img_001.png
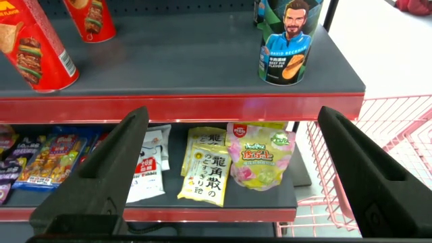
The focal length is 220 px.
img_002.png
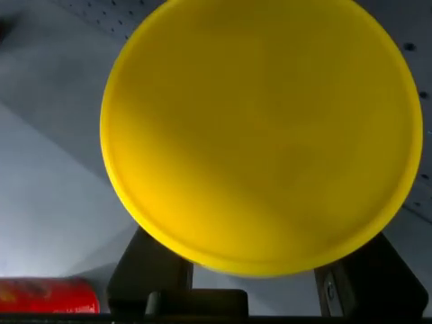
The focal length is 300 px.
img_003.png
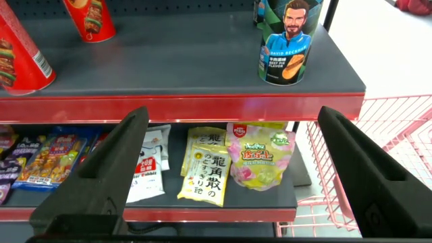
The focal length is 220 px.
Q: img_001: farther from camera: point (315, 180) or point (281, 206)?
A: point (315, 180)
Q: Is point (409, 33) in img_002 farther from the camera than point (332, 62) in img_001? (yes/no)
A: no
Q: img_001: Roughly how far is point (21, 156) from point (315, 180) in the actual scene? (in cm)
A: around 118.4 cm
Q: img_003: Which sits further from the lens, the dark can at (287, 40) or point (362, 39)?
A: point (362, 39)
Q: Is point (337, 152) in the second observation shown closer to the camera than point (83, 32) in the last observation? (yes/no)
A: yes
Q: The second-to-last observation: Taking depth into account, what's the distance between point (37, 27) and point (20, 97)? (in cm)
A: around 11.6 cm
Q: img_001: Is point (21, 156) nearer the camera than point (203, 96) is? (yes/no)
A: no
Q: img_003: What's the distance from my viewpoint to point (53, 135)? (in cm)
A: around 79.4 cm
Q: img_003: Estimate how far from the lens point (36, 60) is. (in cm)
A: around 31.1 cm
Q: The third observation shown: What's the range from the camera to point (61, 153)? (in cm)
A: around 73.9 cm
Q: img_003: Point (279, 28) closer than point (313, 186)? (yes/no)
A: yes
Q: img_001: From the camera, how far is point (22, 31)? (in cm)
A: around 26.2 cm
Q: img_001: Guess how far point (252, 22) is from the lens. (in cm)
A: around 47.5 cm
